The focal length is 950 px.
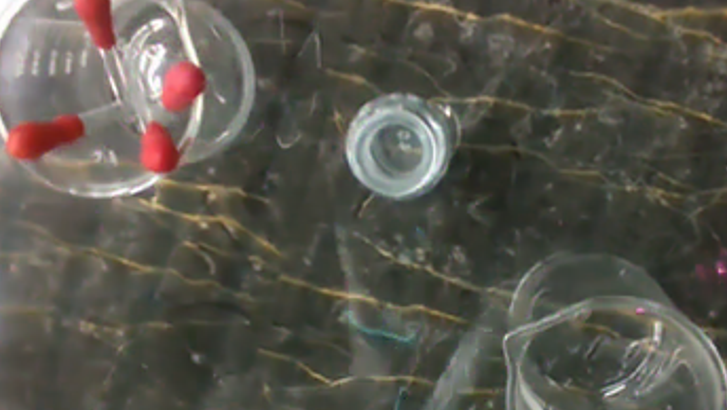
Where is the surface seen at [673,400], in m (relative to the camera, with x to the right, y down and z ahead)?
(0.151, 0.095, 0.456)

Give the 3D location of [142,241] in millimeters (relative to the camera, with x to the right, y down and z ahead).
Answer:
(-113, 19, 490)

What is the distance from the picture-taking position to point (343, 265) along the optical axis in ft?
1.57

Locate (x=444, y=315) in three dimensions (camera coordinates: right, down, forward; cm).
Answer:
(4.1, 5.6, 47.7)

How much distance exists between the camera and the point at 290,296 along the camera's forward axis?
485 mm

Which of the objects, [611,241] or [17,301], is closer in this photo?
[611,241]

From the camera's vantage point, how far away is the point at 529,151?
46.1cm

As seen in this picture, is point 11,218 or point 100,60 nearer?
point 100,60

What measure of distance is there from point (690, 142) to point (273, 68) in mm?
202

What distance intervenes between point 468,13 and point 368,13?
47 millimetres

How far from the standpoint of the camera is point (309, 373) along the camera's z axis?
1.608 feet

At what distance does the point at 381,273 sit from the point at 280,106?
0.10 m

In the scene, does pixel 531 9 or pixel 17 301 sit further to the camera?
pixel 17 301

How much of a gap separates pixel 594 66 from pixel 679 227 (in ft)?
0.29

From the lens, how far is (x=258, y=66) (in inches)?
18.49

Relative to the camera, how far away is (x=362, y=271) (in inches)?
18.87

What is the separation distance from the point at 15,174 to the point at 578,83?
11.16 inches

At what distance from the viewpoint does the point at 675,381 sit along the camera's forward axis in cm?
45.8

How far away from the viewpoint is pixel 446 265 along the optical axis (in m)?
0.47

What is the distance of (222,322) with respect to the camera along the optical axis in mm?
492

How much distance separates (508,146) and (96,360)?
24.1 cm
